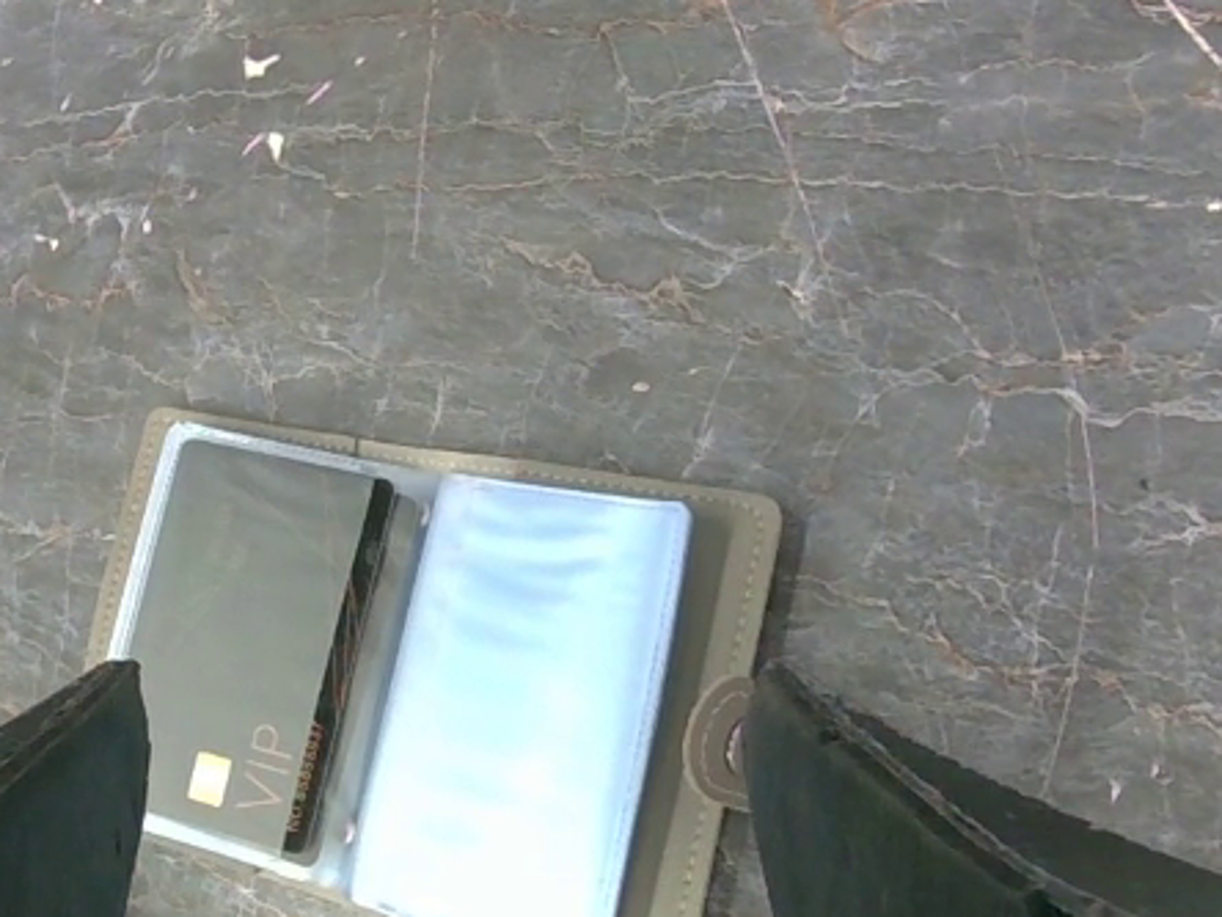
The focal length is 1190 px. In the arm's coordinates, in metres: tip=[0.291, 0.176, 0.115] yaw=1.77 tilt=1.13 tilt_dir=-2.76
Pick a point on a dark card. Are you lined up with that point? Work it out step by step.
Dark card: pixel (262, 565)
Going straight down, the gripper lands at: (613, 723)
Offset right in the picture: about -0.081 m
Offset up in the picture: about 0.038 m
Picture right, in the arm's axes = (cos(yaw), sin(yaw)) = (cos(1.77), sin(1.77)) = (-0.198, 0.980)
Picture up, in the arm's axes = (-sin(yaw), cos(yaw)) = (-0.980, -0.198)
Move = offset right * picture right + offset up * picture up = -0.081 * (-0.198, 0.980) + 0.038 * (-0.980, -0.198) = (-0.021, -0.087) m
Goal = tip + move = (0.291, 0.176) + (-0.021, -0.087) = (0.270, 0.089) m
Distance to move = sqrt((-0.021)^2 + (-0.087)^2) = 0.089 m
Lined up (within 0.02 m)? 0.089 >= 0.02, so no
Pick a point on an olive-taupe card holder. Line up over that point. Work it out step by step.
Olive-taupe card holder: pixel (733, 519)
Going straight down, the gripper lands at: (613, 723)
Offset right in the picture: about 0.022 m
Offset up in the picture: about 0.043 m
Picture right, in the arm's axes = (cos(yaw), sin(yaw)) = (cos(1.77), sin(1.77)) = (-0.198, 0.980)
Picture up, in the arm's axes = (-sin(yaw), cos(yaw)) = (-0.980, -0.198)
Move = offset right * picture right + offset up * picture up = 0.022 * (-0.198, 0.980) + 0.043 * (-0.980, -0.198) = (-0.046, 0.013) m
Goal = tip + move = (0.291, 0.176) + (-0.046, 0.013) = (0.245, 0.189) m
Distance to move = sqrt((-0.046)^2 + 0.013^2) = 0.048 m
Lined up before moving (within 0.02 m)? 0.048 >= 0.02, so no
